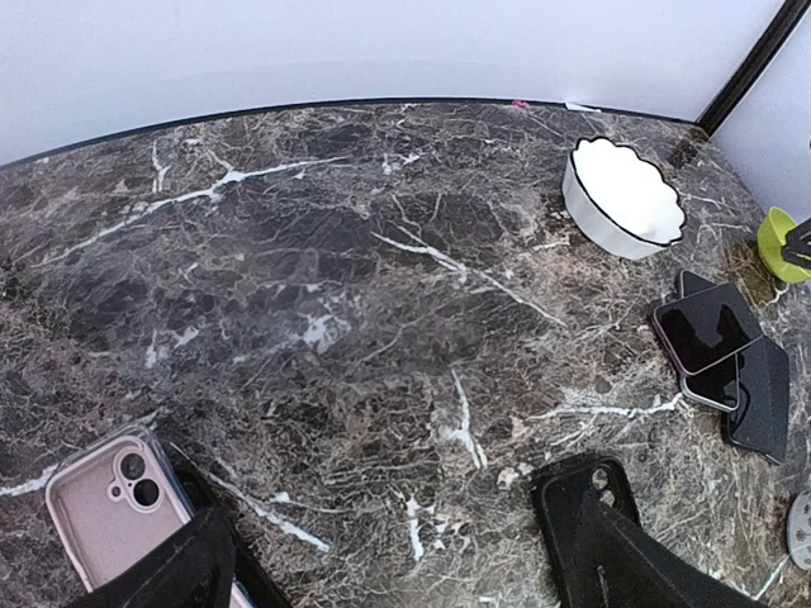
sideways move to the phone case at x=108, y=519 ... left: 16.2cm
fingertip-to-white scalloped bowl at x=621, y=202 distance ... 42.2cm
forward TCP travel left to the phone case at x=108, y=519 ... 5.7cm
